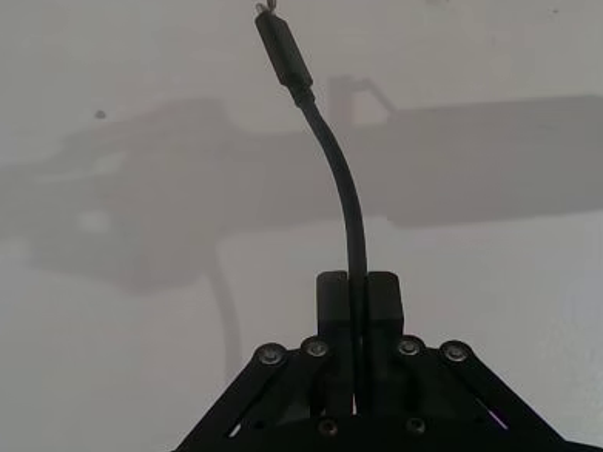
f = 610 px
what's the real distance the spot at pixel (6, 310) to the spot at pixel (326, 199)
(Unit: cm) Answer in JSON.
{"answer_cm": 15.1}
What's the distance to the spot at pixel (5, 434) from the camera position? (Unit: cm) Answer in JSON.
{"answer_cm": 24.9}
Need depth of the spot at pixel (39, 289) from the camera. (Unit: cm) Answer in JSON.
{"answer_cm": 27.7}
How much distance separates the camera from the spot at pixel (43, 198)? (Unit: cm) Answer in JSON.
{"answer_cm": 30.3}
The spot at pixel (3, 119) is it farther from camera than the spot at pixel (326, 199)? Answer in JSON.
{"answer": true}
For this image, determine the depth of the spot at pixel (6, 310). (Unit: cm) Answer in JSON.
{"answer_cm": 27.4}
